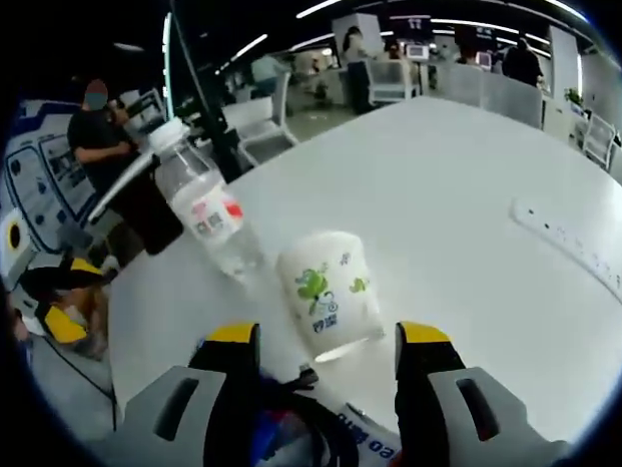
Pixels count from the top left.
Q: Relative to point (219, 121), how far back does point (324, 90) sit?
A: The depth offset of point (324, 90) relative to point (219, 121) is 311.5 centimetres.
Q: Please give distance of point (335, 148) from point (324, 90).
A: The Euclidean distance from point (335, 148) to point (324, 90) measures 413.1 centimetres.
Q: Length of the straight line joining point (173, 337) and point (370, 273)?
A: Measured in 3D, the distance from point (173, 337) to point (370, 273) is 23.2 centimetres.
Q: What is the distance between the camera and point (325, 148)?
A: Measured from the camera, point (325, 148) is 41.2 centimetres away.
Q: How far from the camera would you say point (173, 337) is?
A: The depth at point (173, 337) is 18.7 centimetres.
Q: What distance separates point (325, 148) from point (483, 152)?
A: Measured point to point, point (325, 148) and point (483, 152) are 32.7 centimetres apart.
